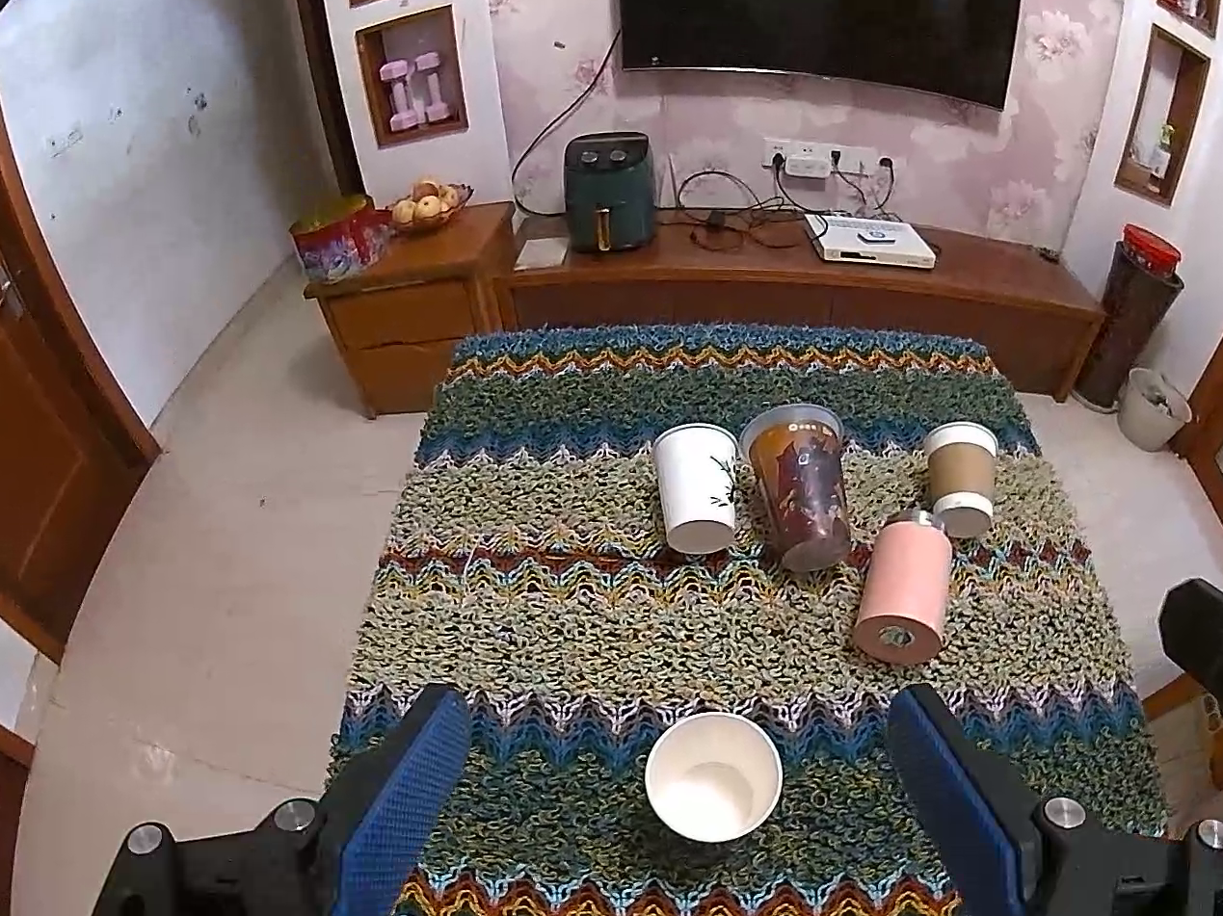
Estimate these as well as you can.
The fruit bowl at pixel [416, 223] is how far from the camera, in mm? It's roughly 1261 mm from the lens.
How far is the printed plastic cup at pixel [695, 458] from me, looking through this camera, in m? Roughly 0.454 m from the viewpoint.
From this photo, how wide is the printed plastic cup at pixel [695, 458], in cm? Around 5.6 cm, I'd say.
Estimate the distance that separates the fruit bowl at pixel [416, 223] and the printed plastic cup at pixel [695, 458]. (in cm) About 127.5 cm, straight-line.
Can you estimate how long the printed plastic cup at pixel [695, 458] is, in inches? Roughly 4.0 in.
